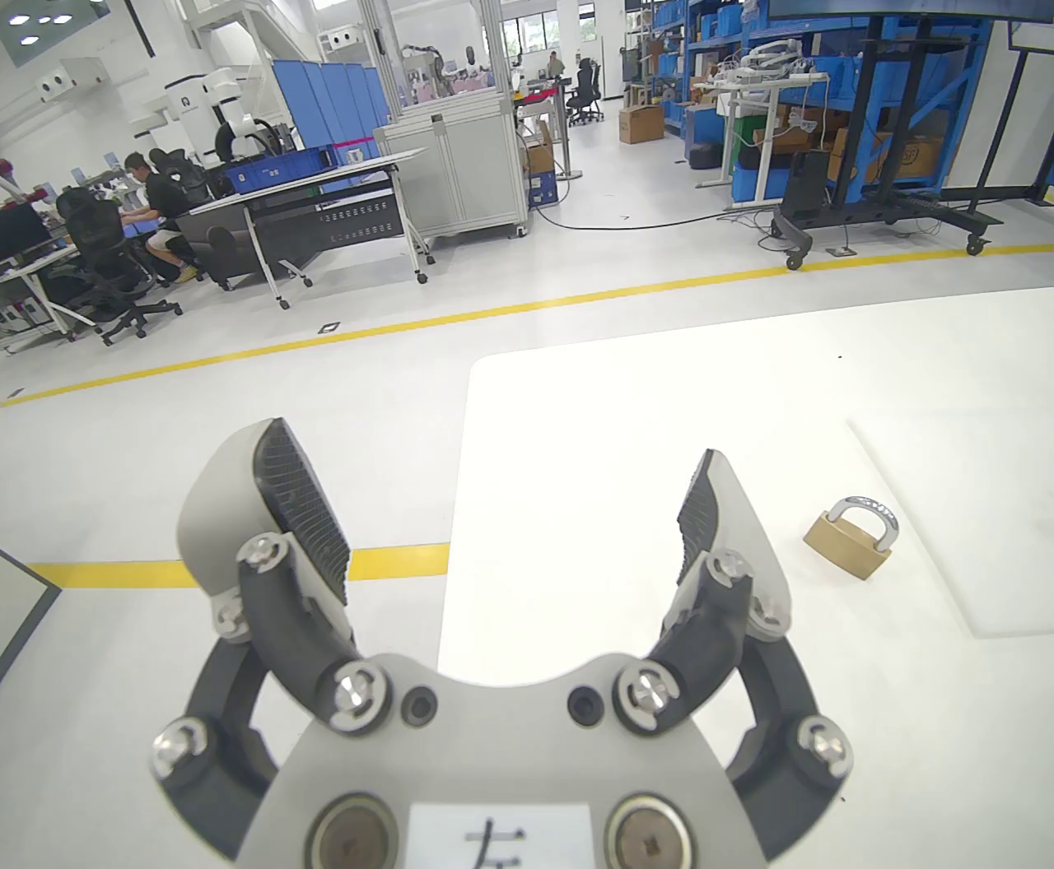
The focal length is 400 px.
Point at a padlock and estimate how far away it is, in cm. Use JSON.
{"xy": [852, 538], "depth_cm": 24.8}
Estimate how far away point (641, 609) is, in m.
0.275
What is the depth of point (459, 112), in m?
2.538
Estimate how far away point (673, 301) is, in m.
1.962
